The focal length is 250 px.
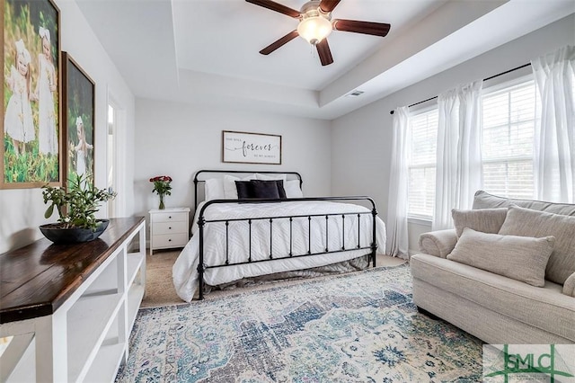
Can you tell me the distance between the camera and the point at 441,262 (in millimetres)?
1785

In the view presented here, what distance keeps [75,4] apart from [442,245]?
3228mm

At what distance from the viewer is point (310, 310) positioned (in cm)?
198

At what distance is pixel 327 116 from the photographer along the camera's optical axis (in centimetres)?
488

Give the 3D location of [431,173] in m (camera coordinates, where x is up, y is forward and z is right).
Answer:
(0.24, 3.24, 1.88)

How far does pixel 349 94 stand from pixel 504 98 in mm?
1810

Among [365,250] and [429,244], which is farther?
[365,250]

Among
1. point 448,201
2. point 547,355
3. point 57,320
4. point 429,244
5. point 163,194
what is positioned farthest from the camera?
point 163,194

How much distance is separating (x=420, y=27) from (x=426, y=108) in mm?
1043

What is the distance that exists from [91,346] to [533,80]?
3585 millimetres

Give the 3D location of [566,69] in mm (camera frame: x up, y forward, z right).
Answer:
(958, 1960, 2195)

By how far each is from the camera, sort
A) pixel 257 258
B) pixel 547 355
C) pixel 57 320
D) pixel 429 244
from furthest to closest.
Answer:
pixel 257 258 > pixel 429 244 > pixel 547 355 > pixel 57 320

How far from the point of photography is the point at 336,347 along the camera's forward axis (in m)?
1.55

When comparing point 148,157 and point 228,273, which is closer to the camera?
point 228,273

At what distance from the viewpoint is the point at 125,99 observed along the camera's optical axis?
321 cm

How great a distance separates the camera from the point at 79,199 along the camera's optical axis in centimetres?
124

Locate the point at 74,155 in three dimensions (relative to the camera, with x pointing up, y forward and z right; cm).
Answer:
(25, 172, -147)

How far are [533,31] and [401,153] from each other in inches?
64.9

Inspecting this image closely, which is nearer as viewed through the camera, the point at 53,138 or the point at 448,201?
the point at 53,138

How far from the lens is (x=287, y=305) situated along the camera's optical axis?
81.1 inches

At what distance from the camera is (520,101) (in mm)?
2352

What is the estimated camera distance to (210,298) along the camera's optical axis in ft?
7.13

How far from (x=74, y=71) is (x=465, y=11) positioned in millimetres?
3047
